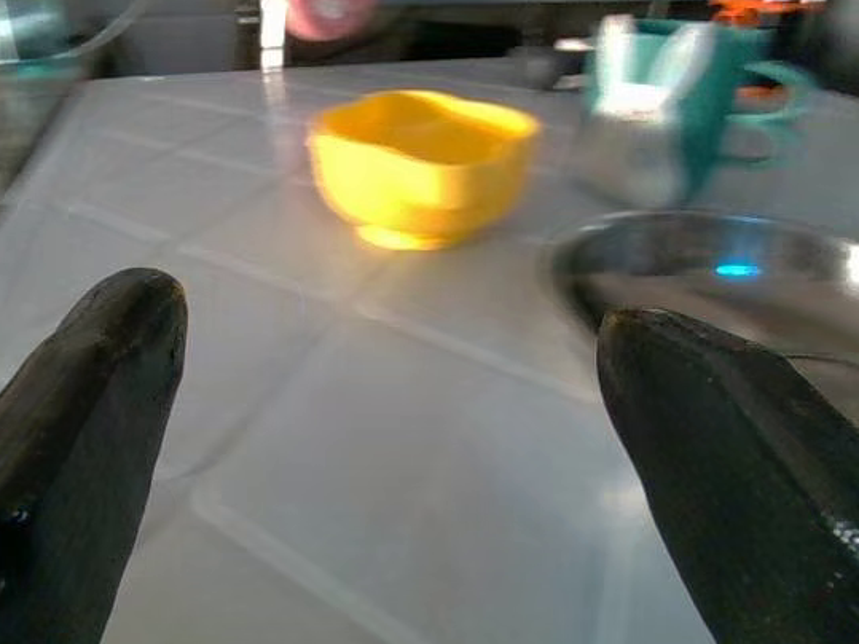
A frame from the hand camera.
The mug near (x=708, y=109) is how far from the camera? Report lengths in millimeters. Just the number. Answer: 330
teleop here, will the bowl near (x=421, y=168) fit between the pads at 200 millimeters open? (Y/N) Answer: Y.
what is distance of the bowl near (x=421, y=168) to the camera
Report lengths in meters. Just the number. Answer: 0.262
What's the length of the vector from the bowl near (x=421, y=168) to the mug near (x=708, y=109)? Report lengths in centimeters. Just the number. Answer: 17.5
